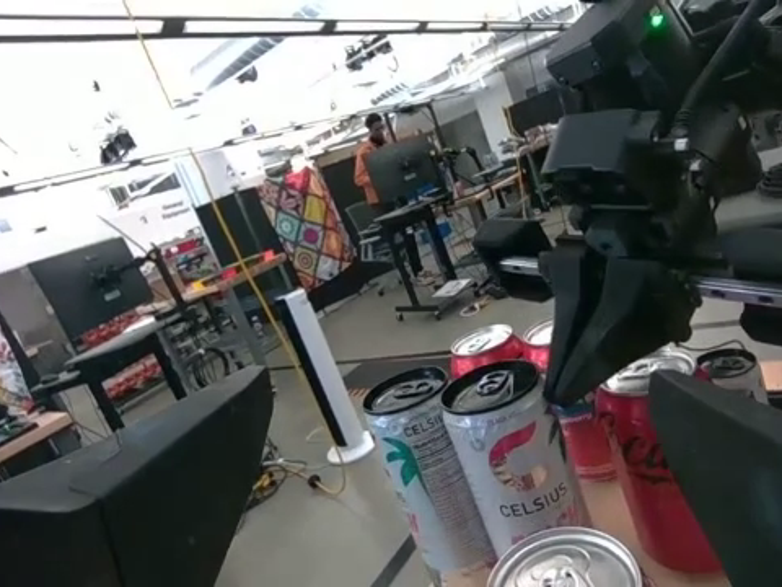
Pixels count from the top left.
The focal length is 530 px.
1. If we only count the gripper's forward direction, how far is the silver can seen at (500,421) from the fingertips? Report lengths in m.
0.122
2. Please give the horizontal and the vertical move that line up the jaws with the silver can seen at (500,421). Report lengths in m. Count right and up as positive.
(0.031, -0.087)
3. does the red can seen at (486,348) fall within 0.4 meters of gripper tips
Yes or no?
yes
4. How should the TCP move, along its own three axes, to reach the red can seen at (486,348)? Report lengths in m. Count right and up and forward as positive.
(0.047, -0.127, 0.290)
